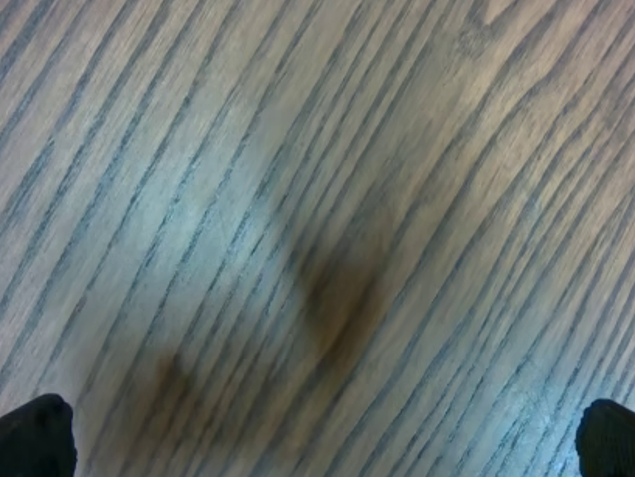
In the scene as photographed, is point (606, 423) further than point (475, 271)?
No

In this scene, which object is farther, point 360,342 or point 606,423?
point 360,342

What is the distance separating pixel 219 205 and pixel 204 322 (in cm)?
3.4

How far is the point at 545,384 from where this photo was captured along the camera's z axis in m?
0.149

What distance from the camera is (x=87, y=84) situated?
145 millimetres

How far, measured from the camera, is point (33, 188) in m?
0.144

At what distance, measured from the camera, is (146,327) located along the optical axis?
14.5 cm

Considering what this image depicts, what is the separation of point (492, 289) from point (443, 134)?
0.049 m

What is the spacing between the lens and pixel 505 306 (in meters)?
0.148

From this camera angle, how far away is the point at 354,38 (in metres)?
0.148

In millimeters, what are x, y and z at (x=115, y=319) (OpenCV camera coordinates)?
(-57, 23, 145)

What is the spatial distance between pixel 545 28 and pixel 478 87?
28 mm

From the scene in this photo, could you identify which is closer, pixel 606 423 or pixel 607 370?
pixel 606 423

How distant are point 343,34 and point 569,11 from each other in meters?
0.070

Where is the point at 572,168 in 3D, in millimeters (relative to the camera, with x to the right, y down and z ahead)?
(78, -21, 150)

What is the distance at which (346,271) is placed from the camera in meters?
0.147

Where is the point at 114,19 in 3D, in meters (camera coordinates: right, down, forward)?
(-0.058, -0.063, 0.146)

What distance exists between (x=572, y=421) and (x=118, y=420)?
13.3 cm

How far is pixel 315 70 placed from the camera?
0.147 metres

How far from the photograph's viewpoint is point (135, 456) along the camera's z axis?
144 mm

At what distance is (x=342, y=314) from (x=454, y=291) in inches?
1.33
